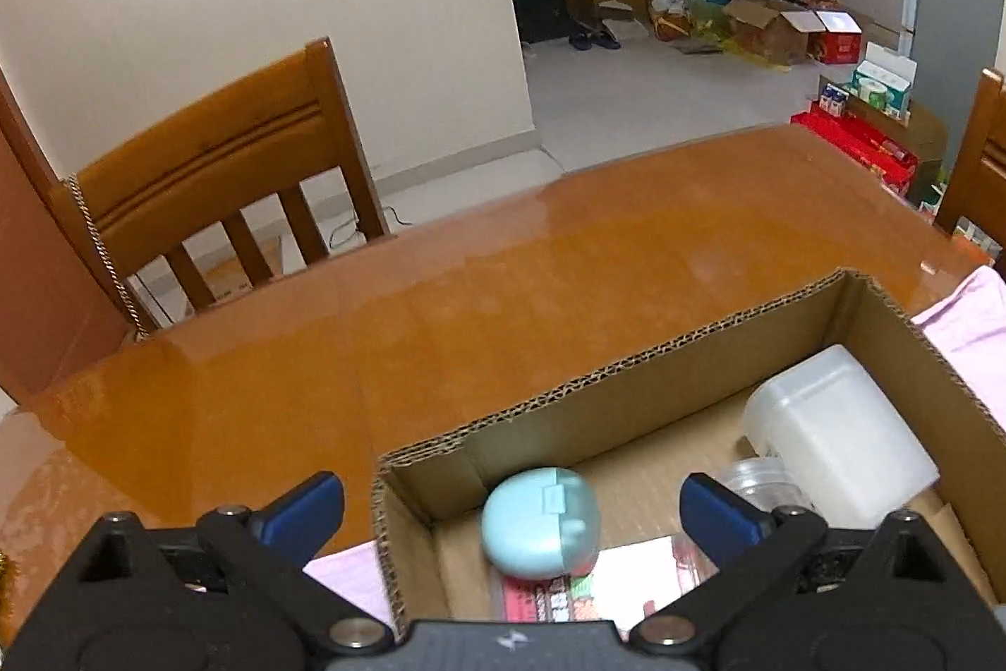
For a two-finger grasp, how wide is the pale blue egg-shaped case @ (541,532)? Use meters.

0.049 m

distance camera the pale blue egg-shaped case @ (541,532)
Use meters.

0.199 m

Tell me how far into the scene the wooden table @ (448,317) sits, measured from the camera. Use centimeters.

35.2 cm

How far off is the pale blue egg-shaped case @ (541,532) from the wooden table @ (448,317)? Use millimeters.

188 mm

